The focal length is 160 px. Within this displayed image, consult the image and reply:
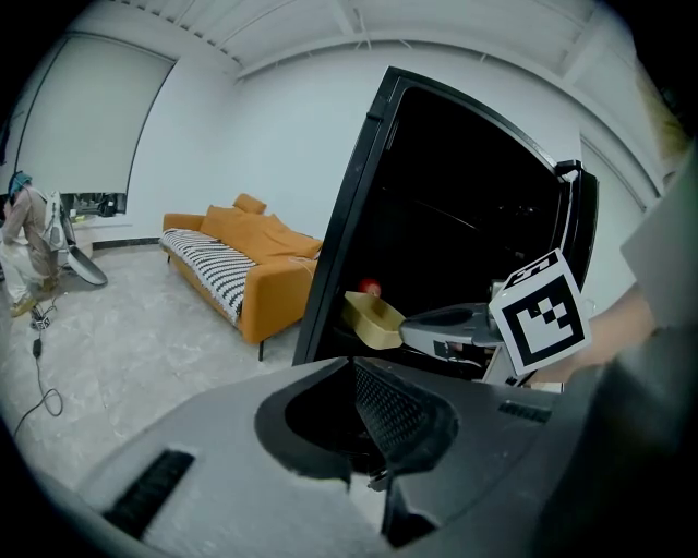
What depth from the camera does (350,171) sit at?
0.565 ft

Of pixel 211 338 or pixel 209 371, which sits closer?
pixel 209 371

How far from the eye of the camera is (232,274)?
846 millimetres

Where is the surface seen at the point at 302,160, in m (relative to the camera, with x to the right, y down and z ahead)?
(-0.392, -0.983, 1.183)

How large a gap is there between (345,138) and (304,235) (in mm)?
827

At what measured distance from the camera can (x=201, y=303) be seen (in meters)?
1.00

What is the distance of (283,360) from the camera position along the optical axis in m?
0.86

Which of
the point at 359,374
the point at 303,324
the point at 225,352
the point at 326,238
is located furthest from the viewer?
the point at 225,352

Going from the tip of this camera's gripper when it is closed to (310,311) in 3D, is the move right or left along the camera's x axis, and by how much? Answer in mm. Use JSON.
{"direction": "left", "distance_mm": 62}

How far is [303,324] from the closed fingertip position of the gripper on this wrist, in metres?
0.14

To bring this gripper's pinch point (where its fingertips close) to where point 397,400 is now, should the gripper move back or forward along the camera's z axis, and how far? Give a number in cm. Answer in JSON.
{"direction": "back", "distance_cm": 4.4}

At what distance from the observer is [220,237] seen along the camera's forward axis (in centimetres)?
130.1

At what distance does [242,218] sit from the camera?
4.051 ft

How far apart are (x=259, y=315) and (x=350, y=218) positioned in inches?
27.05

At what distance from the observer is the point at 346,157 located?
42.05 inches

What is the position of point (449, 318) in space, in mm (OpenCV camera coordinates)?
(126, 52, 185)

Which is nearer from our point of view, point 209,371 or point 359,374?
point 359,374

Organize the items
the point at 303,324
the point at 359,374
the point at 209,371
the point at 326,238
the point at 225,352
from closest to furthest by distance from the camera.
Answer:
the point at 359,374 → the point at 326,238 → the point at 303,324 → the point at 209,371 → the point at 225,352

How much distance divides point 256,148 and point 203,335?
178.9 centimetres

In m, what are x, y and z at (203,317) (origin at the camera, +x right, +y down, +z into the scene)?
(-0.997, 0.275, 0.891)

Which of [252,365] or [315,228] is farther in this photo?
[315,228]

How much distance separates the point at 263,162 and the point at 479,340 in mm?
1935

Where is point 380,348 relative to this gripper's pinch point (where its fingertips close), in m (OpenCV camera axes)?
(0.047, 0.074, 0.171)

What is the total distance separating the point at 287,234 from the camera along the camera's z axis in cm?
108.6

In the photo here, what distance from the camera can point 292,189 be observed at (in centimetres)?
124.8

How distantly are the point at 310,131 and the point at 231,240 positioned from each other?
1.17 metres

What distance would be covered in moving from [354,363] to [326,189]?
1.30 metres
